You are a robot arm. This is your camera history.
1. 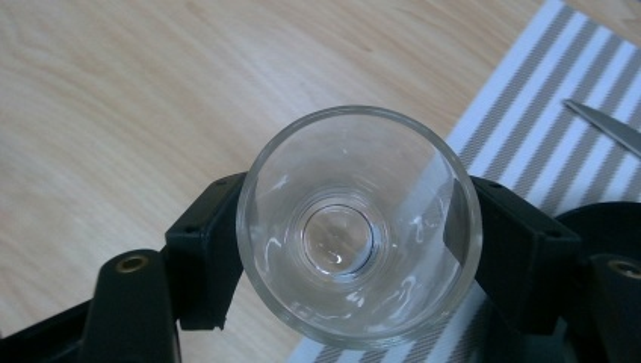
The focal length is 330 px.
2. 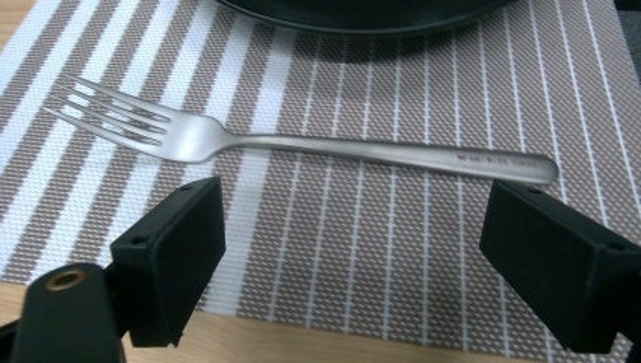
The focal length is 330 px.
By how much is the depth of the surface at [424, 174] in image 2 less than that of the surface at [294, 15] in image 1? 136 millimeters
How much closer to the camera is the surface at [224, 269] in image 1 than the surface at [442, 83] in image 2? 66 millimeters
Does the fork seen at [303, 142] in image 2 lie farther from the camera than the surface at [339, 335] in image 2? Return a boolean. true
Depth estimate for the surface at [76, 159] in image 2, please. 140 millimeters
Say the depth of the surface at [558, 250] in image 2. 69 millimeters
